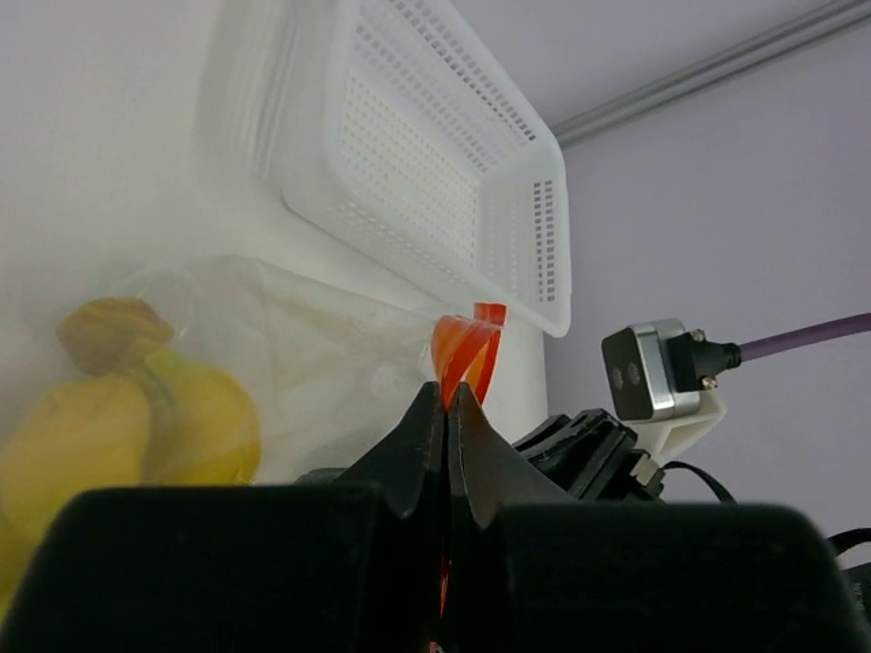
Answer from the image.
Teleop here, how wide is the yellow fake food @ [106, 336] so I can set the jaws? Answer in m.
The real width of the yellow fake food @ [106, 336] is roughly 0.051 meters.
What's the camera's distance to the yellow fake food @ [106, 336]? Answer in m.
The z-distance from the camera to the yellow fake food @ [106, 336] is 0.303 meters.
